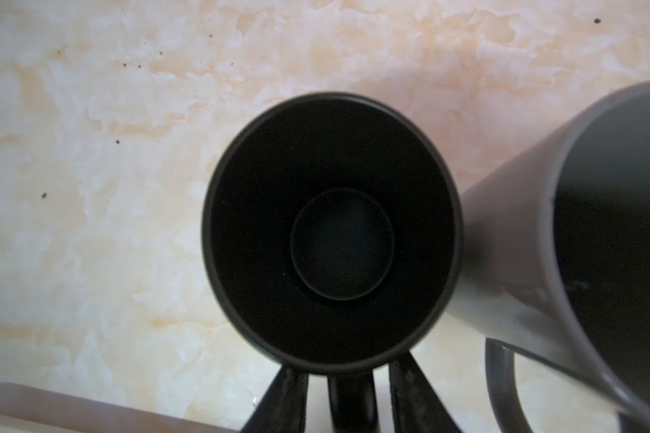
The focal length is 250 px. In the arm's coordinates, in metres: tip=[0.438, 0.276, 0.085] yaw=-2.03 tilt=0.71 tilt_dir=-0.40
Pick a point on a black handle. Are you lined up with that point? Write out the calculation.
Black handle: at (351, 391)
Spot straight below the gripper: (344, 355)
Error right in the image ≈ 0.004 m
Error up in the image ≈ -0.008 m
Image right, in the arm's axes = (cos(yaw), sin(yaw)) = (cos(-2.03), sin(-2.03)) = (-0.443, -0.896)
Image up, in the arm's axes = (-sin(yaw), cos(yaw)) = (0.896, -0.443)
Move = error right × image right + error up × image up = 0.004 × (-0.443, -0.896) + (-0.008) × (0.896, -0.443) = (-0.009, 0.000) m
Goal = tip + move = (0.438, 0.276) + (-0.009, 0.000) = (0.429, 0.276) m
Length of the move = √((-0.009)² + 0.000²) = 0.009 m
Lined up (within 0.02 m)? 0.009 < 0.02, so yes
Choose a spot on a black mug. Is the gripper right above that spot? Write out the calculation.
Black mug: at (331, 225)
Spot straight below the gripper: (344, 355)
Error right in the image ≈ -0.010 m
Error up in the image ≈ 0.057 m
Image right, in the arm's axes = (cos(yaw), sin(yaw)) = (cos(-2.03), sin(-2.03)) = (-0.443, -0.896)
Image up, in the arm's axes = (-sin(yaw), cos(yaw)) = (0.896, -0.443)
Move = error right × image right + error up × image up = -0.010 × (-0.443, -0.896) + 0.057 × (0.896, -0.443) = (0.056, -0.016) m
Goal = tip + move = (0.438, 0.276) + (0.056, -0.016) = (0.494, 0.260) m
Length of the move = √(0.056² + (-0.016)²) = 0.058 m
Lined up (within 0.02 m)? 0.058 ≥ 0.02, so no
